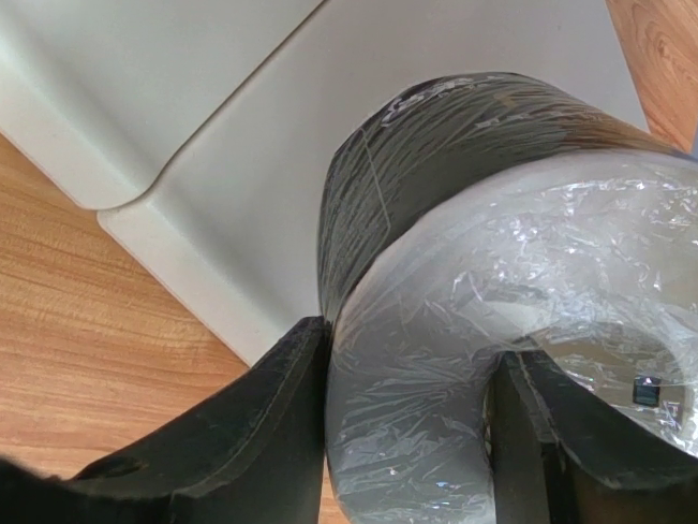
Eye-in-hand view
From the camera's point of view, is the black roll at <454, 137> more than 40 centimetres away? no
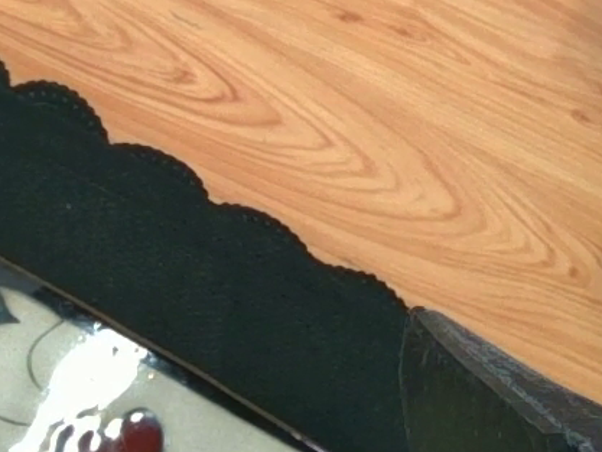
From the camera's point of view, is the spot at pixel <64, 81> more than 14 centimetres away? yes
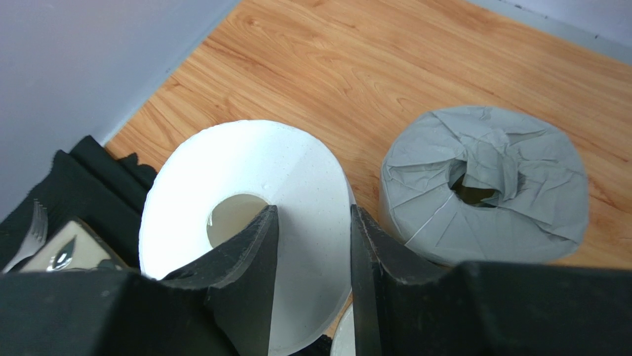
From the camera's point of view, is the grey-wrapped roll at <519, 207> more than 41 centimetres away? no
